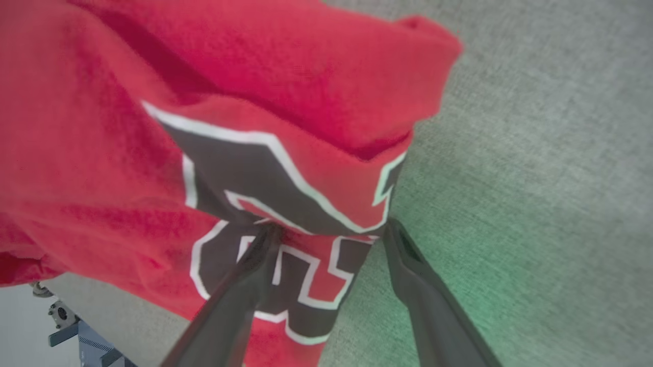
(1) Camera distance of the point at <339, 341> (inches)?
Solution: 4.2
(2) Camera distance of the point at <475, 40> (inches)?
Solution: 3.1
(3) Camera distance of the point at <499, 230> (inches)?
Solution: 3.4
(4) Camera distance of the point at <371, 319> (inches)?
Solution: 4.0
